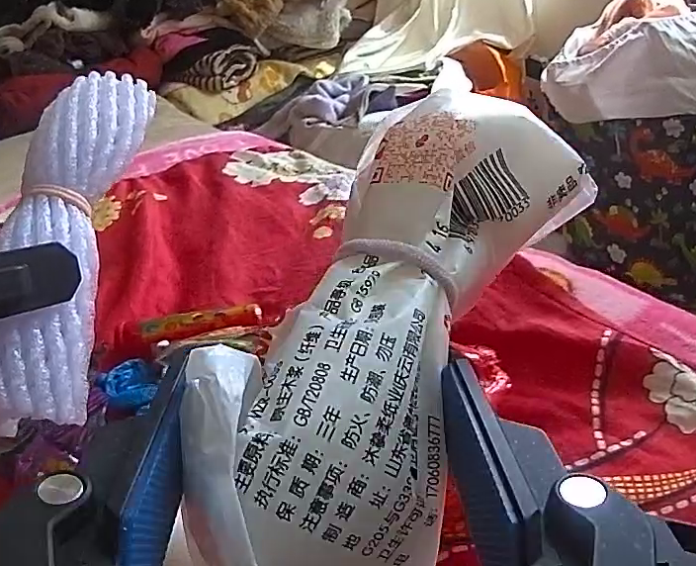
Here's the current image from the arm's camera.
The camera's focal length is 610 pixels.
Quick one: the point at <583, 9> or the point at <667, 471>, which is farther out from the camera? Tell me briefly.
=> Looks like the point at <583, 9>.
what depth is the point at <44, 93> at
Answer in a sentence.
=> I'd say 55 inches.
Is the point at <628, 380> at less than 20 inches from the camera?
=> Yep.
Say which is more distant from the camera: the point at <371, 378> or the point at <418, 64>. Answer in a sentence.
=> The more distant is the point at <418, 64>.
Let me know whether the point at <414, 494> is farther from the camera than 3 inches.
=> Yep.
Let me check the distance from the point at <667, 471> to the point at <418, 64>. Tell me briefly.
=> Best guess: 59 inches.
